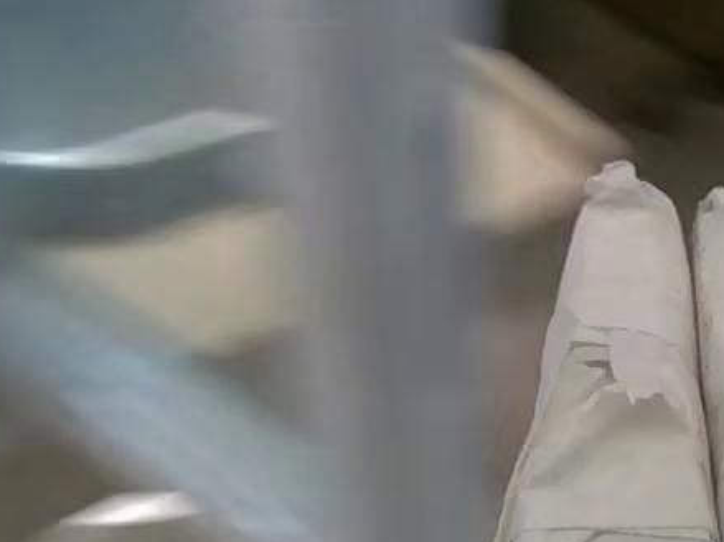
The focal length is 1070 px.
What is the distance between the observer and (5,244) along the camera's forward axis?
629mm

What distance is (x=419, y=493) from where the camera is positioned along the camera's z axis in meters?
0.407

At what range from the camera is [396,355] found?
0.358 meters

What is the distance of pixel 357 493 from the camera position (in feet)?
1.307

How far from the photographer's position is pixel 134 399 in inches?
21.54

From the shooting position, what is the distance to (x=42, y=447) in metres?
0.658

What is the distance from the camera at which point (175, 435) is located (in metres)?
0.528

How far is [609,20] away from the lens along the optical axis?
2.692m

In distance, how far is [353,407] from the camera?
0.370 meters
